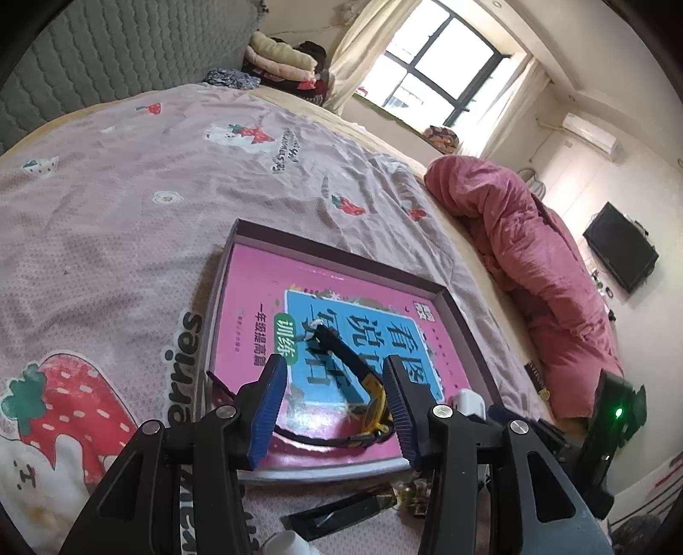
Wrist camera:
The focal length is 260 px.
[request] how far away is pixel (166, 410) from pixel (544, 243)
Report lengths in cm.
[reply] approx 87.9 centimetres
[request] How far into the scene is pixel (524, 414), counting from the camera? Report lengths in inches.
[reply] That's 12.5 inches.
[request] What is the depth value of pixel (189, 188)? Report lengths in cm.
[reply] About 27.1 centimetres.
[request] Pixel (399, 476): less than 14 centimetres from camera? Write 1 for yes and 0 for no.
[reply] 0
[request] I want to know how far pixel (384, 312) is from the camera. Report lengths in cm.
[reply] Pixel (384, 312) sits about 30.3 centimetres away.
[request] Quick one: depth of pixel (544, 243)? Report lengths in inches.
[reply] Depth: 23.2 inches.
